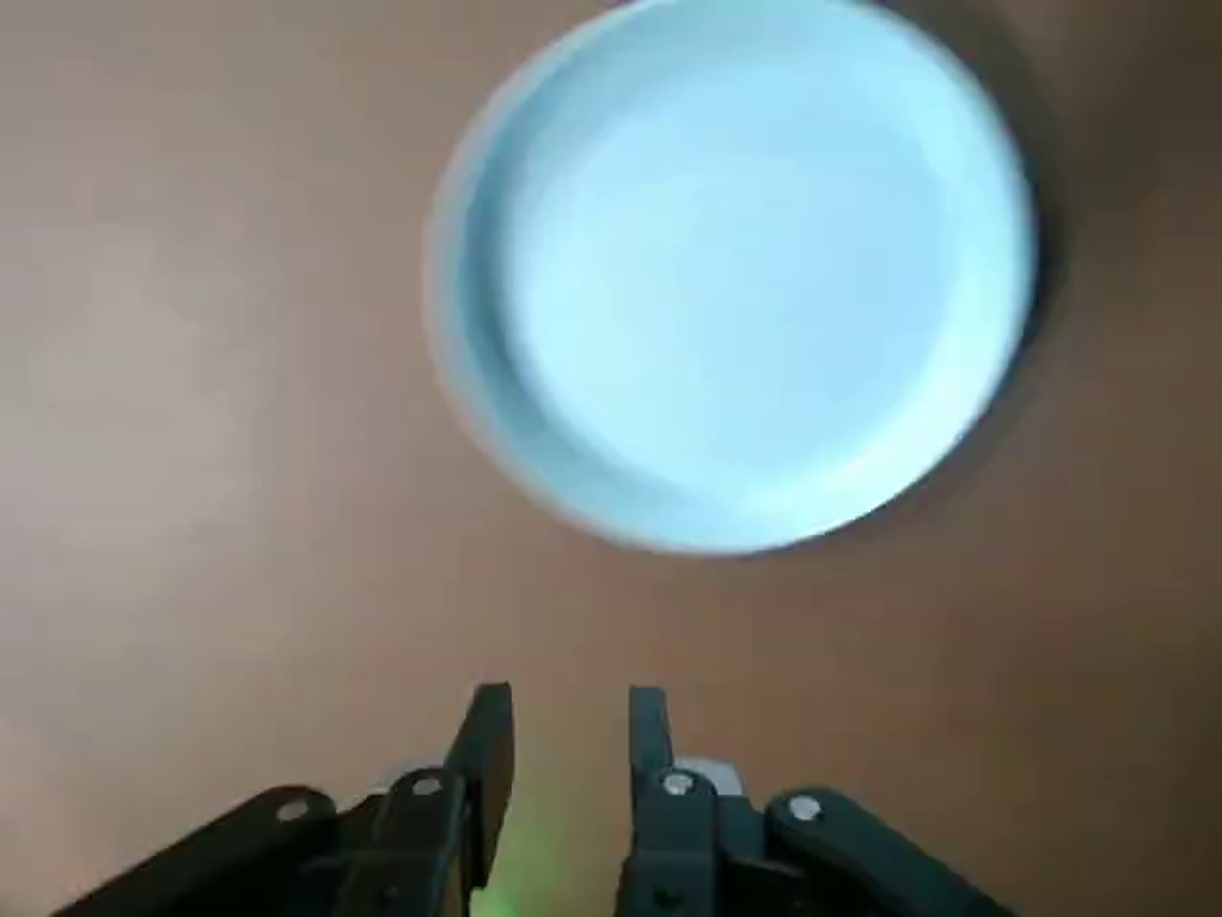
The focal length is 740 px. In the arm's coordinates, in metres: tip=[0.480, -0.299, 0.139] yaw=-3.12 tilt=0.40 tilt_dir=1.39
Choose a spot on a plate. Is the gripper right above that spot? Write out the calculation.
Plate: pixel (737, 266)
Where the gripper would land: (621, 433)
Gap right in the picture ≈ 0.039 m
Gap up in the picture ≈ 0.062 m
Picture right, in the arm's axes = (cos(yaw), sin(yaw)) = (cos(-3.12), sin(-3.12)) = (-1.000, -0.022)
Picture up, in the arm's axes = (-sin(yaw), cos(yaw)) = (0.022, -1.000)
Move = gap right × picture right + gap up × picture up = 0.039 × (-1.000, -0.022) + 0.062 × (0.022, -1.000) = (-0.038, -0.063) m
Target = tip + move = (0.480, -0.299) + (-0.038, -0.063) = (0.442, -0.362) m
Distance to move = √((-0.038)² + (-0.063)²) = 0.074 m
Lined up (within 0.02 m)? 0.074 ≥ 0.02, so no
